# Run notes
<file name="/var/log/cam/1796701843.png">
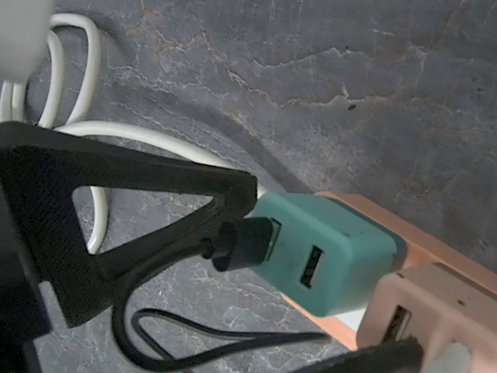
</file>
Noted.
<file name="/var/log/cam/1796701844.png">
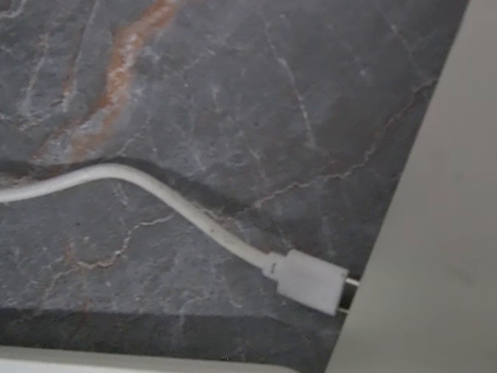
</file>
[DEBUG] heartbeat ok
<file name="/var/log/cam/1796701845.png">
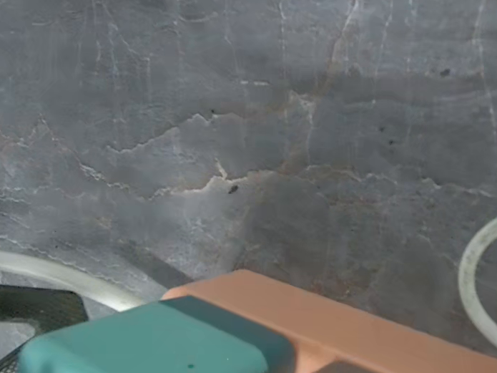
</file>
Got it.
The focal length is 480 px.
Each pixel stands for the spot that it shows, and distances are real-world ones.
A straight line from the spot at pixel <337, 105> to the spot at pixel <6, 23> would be 175 mm long.
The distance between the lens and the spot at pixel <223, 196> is 178 mm.
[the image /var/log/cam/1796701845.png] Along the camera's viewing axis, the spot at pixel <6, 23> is 257 mm out.
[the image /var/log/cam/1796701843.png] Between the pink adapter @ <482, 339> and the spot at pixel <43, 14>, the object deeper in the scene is the pink adapter @ <482, 339>.
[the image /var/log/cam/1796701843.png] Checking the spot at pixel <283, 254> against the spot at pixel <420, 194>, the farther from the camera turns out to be the spot at pixel <420, 194>.
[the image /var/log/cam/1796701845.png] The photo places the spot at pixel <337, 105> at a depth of 149 mm.
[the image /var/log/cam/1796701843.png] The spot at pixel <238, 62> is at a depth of 276 mm.
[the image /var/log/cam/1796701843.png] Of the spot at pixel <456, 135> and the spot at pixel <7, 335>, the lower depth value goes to the spot at pixel <7, 335>.
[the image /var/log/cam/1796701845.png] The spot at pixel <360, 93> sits 143 mm from the camera.
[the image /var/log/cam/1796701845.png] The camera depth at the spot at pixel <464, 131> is 123 mm.
